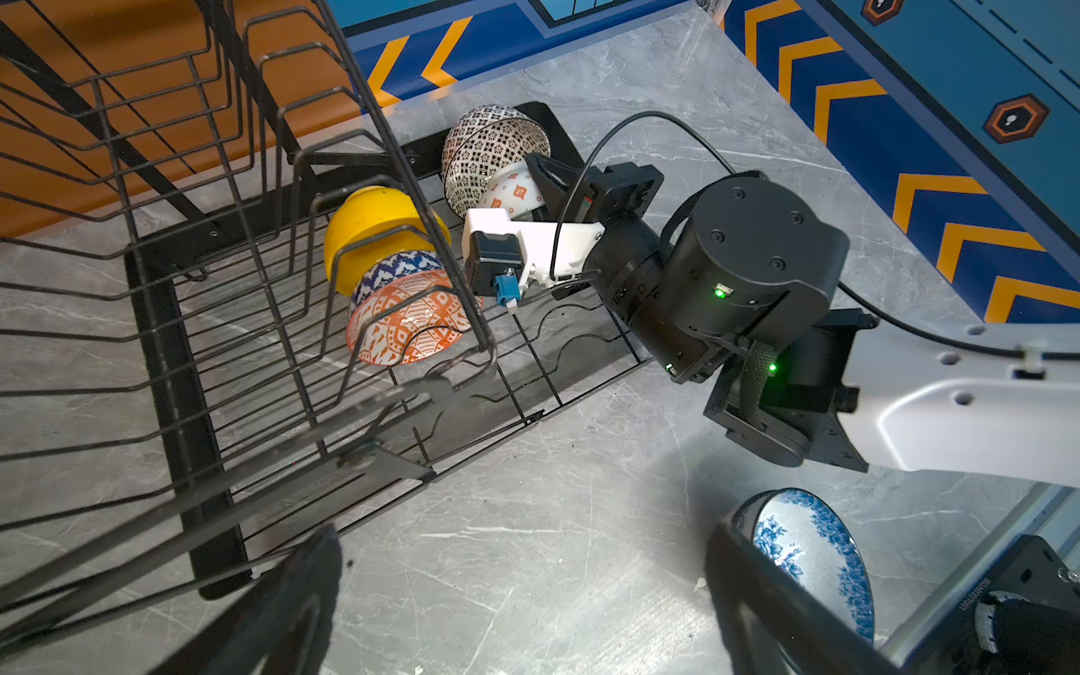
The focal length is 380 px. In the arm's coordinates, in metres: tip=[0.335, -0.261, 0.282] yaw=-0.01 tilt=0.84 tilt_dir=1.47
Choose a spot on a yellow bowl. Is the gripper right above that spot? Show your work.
Yellow bowl: pixel (377, 207)
Where the gripper would land: (495, 506)
Error right in the picture: about -0.100 m
Error up in the picture: about 0.208 m
Picture right, in the arm's axes = (cos(yaw), sin(yaw)) = (cos(-0.01), sin(-0.01)) = (1.000, -0.010)
Picture up, in the arm's axes = (-sin(yaw), cos(yaw)) = (0.010, 1.000)
Move = error right * picture right + error up * picture up = -0.100 * (1.000, -0.010) + 0.208 * (0.010, 1.000) = (-0.098, 0.209) m
Goal = tip + move = (0.335, -0.261) + (-0.098, 0.209) = (0.237, -0.052) m
Distance to move = sqrt((-0.098)^2 + 0.209^2) = 0.231 m
Lined up (within 0.02 m)? 0.231 >= 0.02, so no
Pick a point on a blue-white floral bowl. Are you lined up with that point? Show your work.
Blue-white floral bowl: pixel (789, 523)
Where the gripper would land: (495, 506)
Error right in the picture: about 0.251 m
Error up in the picture: about -0.015 m
Picture right, in the arm's axes = (cos(yaw), sin(yaw)) = (cos(-0.01), sin(-0.01)) = (1.000, -0.010)
Picture up, in the arm's axes = (-sin(yaw), cos(yaw)) = (0.010, 1.000)
Move = error right * picture right + error up * picture up = 0.251 * (1.000, -0.010) + (-0.015) * (0.010, 1.000) = (0.251, -0.018) m
Goal = tip + move = (0.335, -0.261) + (0.251, -0.018) = (0.586, -0.279) m
Distance to move = sqrt(0.251^2 + (-0.018)^2) = 0.252 m
Lined up (within 0.02 m)? 0.252 >= 0.02, so no
